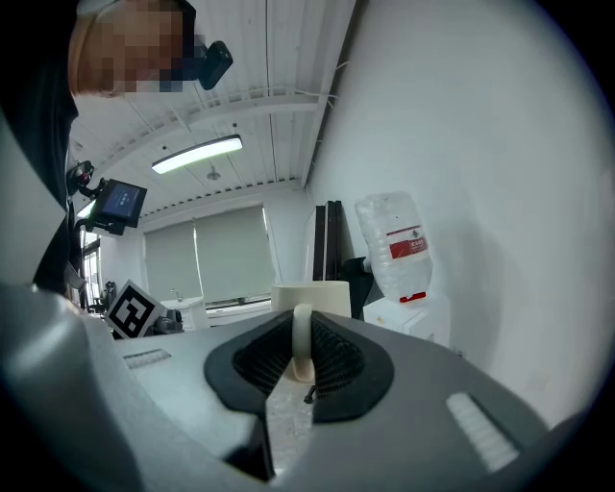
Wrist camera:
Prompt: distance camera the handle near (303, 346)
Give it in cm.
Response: Estimated at 9.4 centimeters.

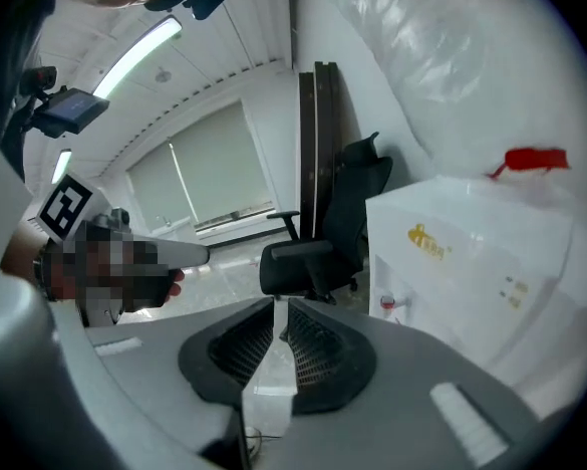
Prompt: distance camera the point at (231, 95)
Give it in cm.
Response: Estimated at 175.6 centimeters.

